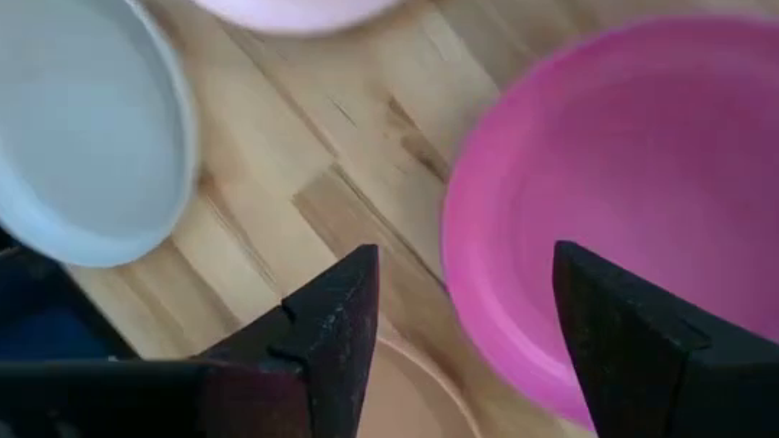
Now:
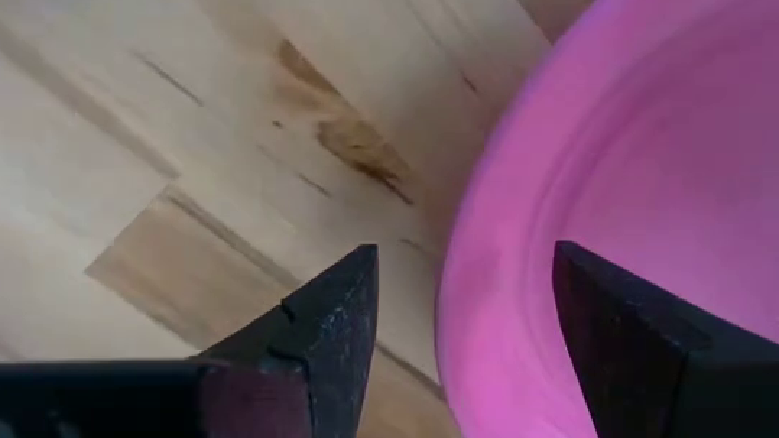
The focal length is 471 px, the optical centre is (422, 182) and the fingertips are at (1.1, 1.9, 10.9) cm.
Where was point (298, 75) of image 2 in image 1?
[396, 114]
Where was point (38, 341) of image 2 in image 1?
[261, 237]
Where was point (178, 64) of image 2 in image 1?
[347, 105]
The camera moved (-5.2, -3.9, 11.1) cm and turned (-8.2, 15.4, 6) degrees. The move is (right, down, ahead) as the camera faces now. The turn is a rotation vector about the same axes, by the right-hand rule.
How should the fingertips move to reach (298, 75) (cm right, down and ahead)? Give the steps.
In image 1: (396, 114)
Lens distortion: small
Corrected for the turn = (396, 114) rotated by (8.2, -15.4, -6) degrees = (249, 47)
Shift in x = 249 - 298 = -49 px
Pixels from centre = 249 - 422 = -173 px
Depth = (focal length * move right - pixels from centre * move ahead) / shift = (471 * (-5.2) - (-173) * 11.1) / (-49) = (-2449.2 - (-1920.3)) / (-49) = -528.9 / (-49) = 10.8 cm
Right of the camera = (x - centre x) * depth / focal length = (298 - 422) * 10.8 / 471 = -2.8 cm
Down from the camera = (y - centre y) * depth / focal length = (75 - 182) * 10.8 / 471 = -2.5 cm
From the fingertips = (right, down, depth) - fingertips = (-2.8, -2.5, 10.8) - (1.1, 1.9, 10.9) = (-3.9, -4.4, -0.1) cm
If I closed now, would that point be between the fingertips? no
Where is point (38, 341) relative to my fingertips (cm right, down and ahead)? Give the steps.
In image 1: (261, 237)
Lens distortion: small
Corrected for the turn = (261, 237) rotated by (8.2, -15.4, -6) degrees = (108, 198)
Shift in y = 198 - 341 = -143 px
Pixels from centre = 198 - 182 = 16 px
Depth = (focal length * move down - pixels from centre * move ahead) / shift = (471 * (-3.9) - 16 * 11.1) / (-143) = (-1836.9 - 177.6) / (-143) = -2014.5 / (-143) = 14.1 cm
Right of the camera: about -11.7 cm
Down from the camera: about 4.8 cm
From the fingertips = (right, down, depth) - fingertips = (-11.7, 4.8, 14.1) - (1.1, 1.9, 10.9) = (-12.8, 2.9, 3.2) cm
If I closed now, would that point be between the fingertips? no
